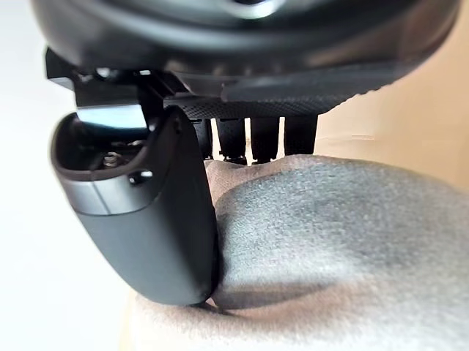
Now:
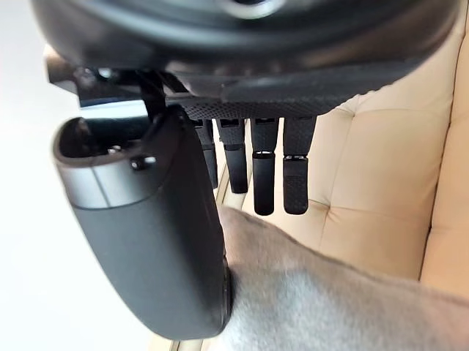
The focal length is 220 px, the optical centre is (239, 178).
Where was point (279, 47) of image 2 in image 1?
on the gripper
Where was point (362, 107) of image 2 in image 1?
hidden
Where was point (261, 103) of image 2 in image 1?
on the gripper
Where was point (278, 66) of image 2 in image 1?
on the gripper
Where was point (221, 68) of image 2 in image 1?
on the gripper
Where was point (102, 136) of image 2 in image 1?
on the gripper
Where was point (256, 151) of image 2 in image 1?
on the gripper
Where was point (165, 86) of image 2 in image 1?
on the gripper
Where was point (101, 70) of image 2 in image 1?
on the gripper
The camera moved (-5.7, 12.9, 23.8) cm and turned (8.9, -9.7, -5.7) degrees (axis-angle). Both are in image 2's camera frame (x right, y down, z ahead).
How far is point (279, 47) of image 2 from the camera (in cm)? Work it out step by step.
In image 1: it moves with the camera, so can't triangulate
Depth ≈ 4.4 cm
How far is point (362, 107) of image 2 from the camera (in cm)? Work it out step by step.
In image 1: hidden, so can't triangulate
Depth ≈ 48.4 cm
